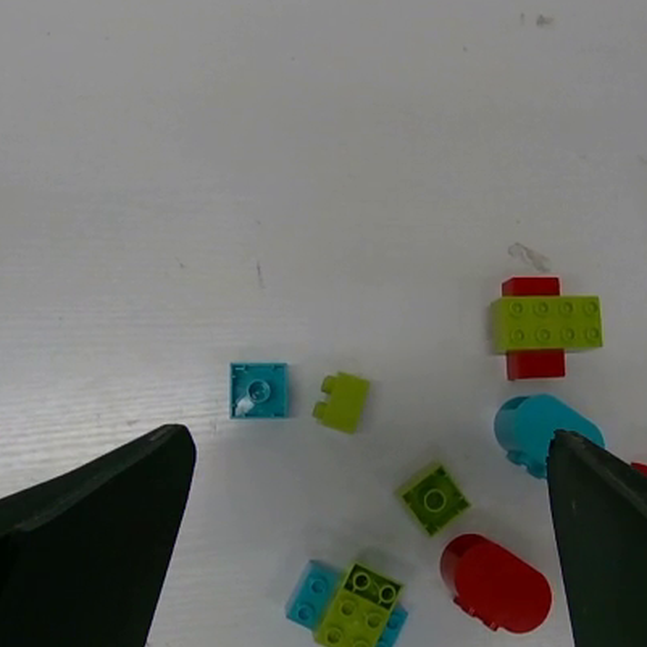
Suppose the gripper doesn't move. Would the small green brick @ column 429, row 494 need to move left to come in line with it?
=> Yes.
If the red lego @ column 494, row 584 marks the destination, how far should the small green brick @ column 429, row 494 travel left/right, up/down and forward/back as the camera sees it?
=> Right 36 millimetres; down 50 millimetres; back 12 millimetres.
